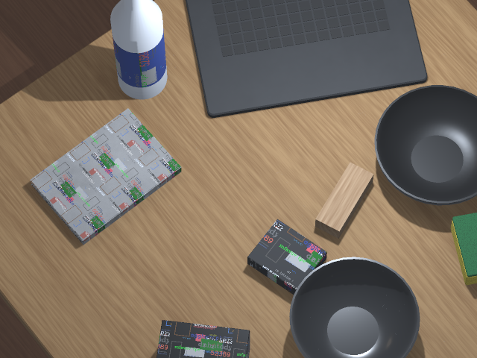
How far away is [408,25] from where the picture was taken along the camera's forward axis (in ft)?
10.629

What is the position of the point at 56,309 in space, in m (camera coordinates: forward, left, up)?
(3.059, 0.267, -0.191)

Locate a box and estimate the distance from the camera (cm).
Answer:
(285, 256), 306.2 cm

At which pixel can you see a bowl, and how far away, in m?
(430, 145), 3.162 m

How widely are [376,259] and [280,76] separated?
331 mm

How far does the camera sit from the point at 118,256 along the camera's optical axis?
3.094m

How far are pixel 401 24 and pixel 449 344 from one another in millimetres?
525

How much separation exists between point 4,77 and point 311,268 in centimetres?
112.7

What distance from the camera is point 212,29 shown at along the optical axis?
3.239 m

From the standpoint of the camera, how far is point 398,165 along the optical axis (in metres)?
3.141

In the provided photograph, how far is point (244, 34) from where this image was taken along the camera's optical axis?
10.610ft

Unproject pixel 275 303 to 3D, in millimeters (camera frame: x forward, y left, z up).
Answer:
(3061, -54, -183)

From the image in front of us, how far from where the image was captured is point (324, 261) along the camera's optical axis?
3088mm

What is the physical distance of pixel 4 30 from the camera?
4.025 m

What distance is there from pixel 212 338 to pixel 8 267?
345 mm

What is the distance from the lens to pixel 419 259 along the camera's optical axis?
3088mm
